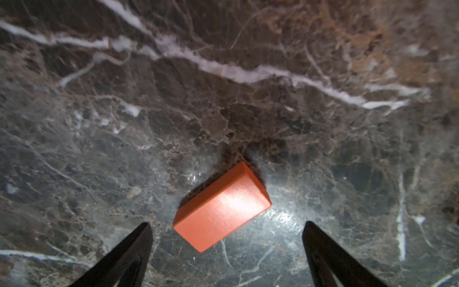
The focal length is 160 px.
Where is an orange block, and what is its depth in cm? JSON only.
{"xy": [235, 198], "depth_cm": 9.9}
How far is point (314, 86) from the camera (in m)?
0.094
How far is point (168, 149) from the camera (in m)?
0.105
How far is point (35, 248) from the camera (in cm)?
12.9
